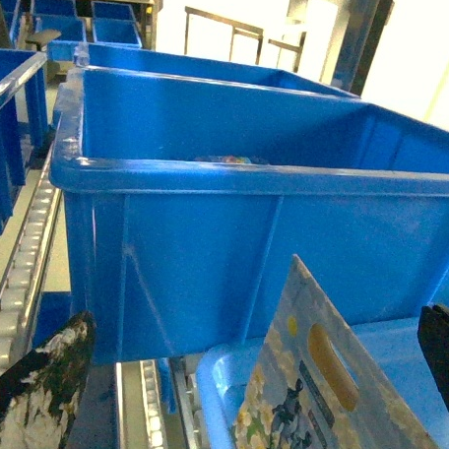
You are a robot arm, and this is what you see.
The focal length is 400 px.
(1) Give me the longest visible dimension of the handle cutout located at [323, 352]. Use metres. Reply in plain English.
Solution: The overall length of the handle cutout located at [323, 352] works out to 0.042 m.
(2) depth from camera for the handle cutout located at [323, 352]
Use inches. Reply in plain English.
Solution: In camera coordinates, the handle cutout located at [323, 352] has a depth of 7.4 in.
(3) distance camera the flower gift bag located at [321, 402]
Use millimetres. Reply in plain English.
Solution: In this image, the depth of the flower gift bag located at [321, 402] is roughly 188 mm.
